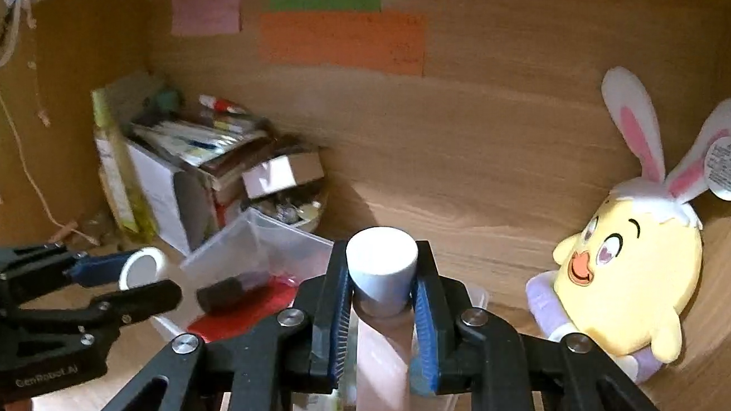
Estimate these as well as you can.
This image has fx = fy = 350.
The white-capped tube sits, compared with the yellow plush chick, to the left in the photo.
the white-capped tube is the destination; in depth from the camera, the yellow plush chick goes closer
